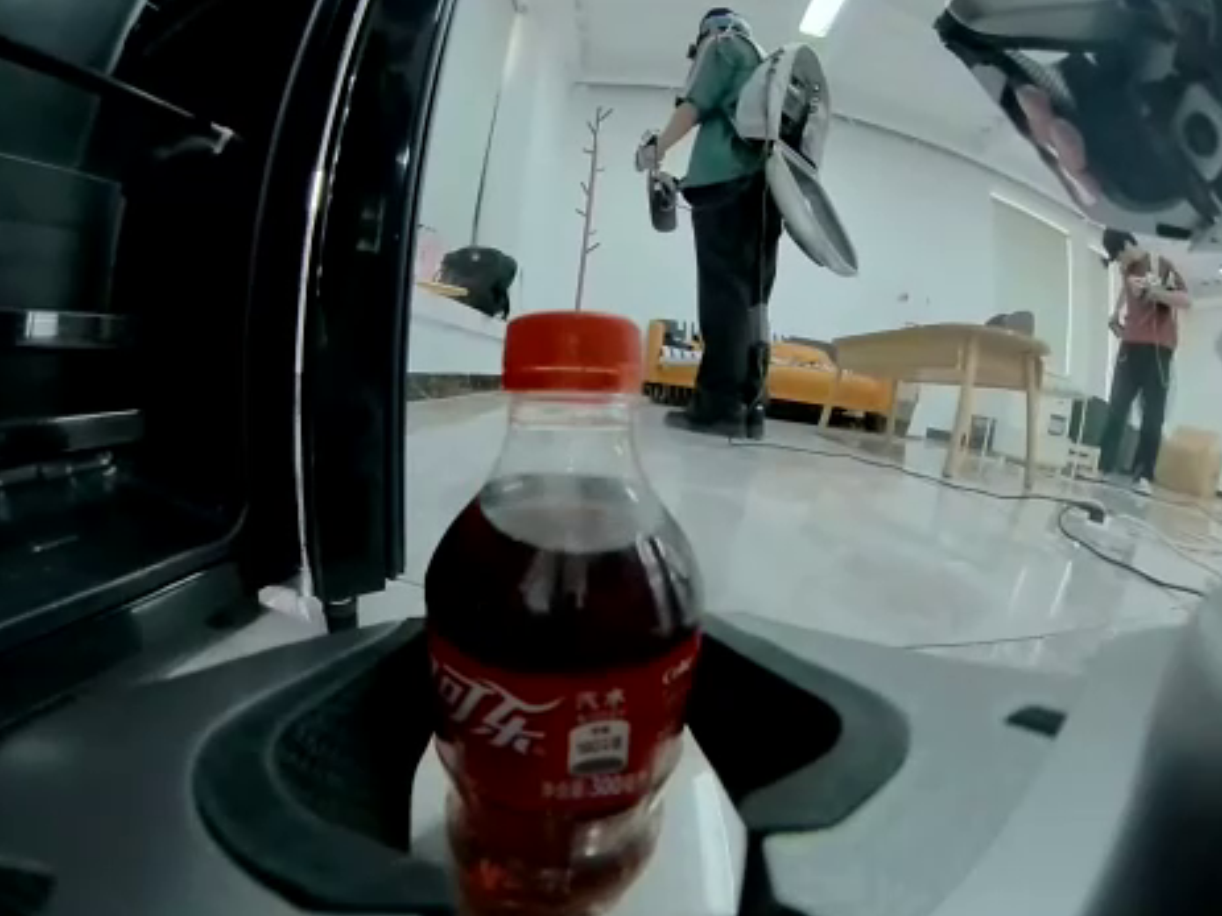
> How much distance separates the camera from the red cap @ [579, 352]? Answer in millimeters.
approx. 76 mm
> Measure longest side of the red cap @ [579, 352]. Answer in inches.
approx. 1 in
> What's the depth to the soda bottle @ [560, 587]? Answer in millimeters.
approx. 66 mm
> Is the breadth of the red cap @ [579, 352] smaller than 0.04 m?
yes
